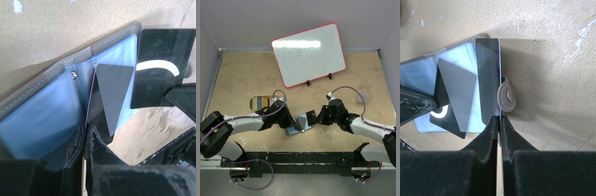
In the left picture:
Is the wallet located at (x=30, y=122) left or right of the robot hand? Left
